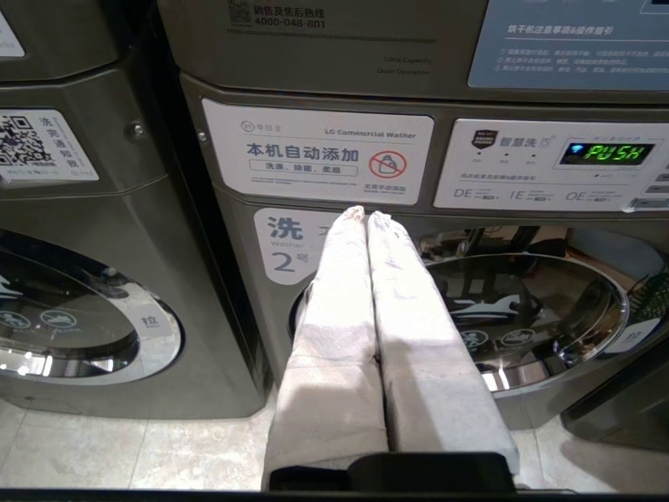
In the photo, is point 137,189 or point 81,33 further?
point 137,189

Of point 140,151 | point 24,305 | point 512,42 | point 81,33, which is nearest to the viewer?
point 512,42

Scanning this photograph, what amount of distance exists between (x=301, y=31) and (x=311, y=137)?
9.3 centimetres

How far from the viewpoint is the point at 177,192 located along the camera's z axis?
0.512 m

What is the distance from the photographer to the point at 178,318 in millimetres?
708

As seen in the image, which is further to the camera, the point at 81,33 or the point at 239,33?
the point at 81,33

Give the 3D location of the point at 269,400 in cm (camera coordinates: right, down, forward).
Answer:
(-17.3, 39.5, 119.7)

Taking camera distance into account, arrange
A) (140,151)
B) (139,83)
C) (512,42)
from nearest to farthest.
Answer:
(512,42), (139,83), (140,151)

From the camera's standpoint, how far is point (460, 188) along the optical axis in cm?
42.1

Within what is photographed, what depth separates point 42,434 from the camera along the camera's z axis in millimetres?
1142

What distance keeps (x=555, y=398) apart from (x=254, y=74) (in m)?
0.888

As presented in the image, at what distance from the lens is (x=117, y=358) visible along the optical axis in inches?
32.54

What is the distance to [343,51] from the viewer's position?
0.318 m

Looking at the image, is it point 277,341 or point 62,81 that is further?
point 277,341

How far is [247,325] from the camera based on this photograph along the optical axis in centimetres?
85.9

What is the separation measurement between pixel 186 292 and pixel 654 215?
570 millimetres

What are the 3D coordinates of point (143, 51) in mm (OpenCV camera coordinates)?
(-166, -173, 391)

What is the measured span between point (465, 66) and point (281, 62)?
0.130m

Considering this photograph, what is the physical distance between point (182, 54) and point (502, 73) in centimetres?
23.8

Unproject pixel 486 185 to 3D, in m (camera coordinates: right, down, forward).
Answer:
(0.137, -0.059, 0.417)

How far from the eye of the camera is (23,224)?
0.502 m

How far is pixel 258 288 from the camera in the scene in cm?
61.7

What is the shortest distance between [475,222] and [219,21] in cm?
29.8
